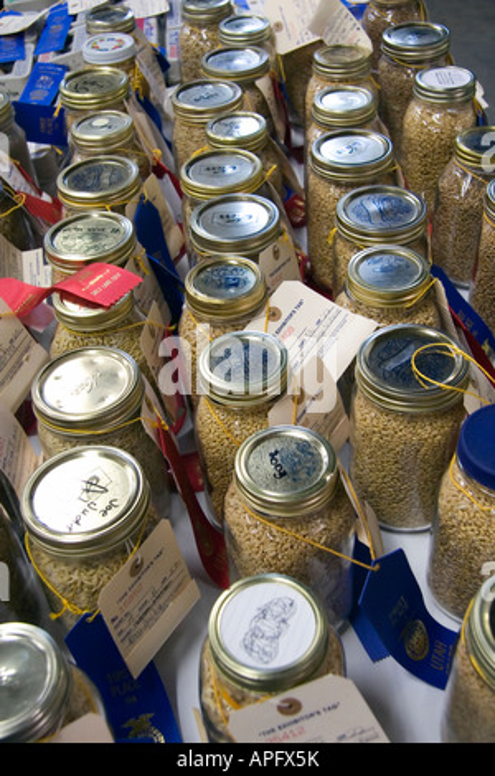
(1) quick q: the metal jar lid at (84,501) under 200cm from the cam? Answer in JSON.
Solution: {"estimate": true}
(2) depth of the paper label on jar at (309,717)
(in centimetres) Answer in JSON.
Solution: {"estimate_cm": 73.4}
(3) How far is the glass mason jar at (405,423) from me, looking through this camera? (in centimetres) Answer in JSON.
Solution: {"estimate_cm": 90.8}
(4) What is the depth value of the spot at (286,489)? (in centimetres) Answer in JSON.
Solution: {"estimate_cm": 83.1}
(5) Measure how far the glass mason jar at (405,423) and the metal jar lid at (84,501) are from each other. (in centimetres) Answer in JSON.
Solution: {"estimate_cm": 24.4}
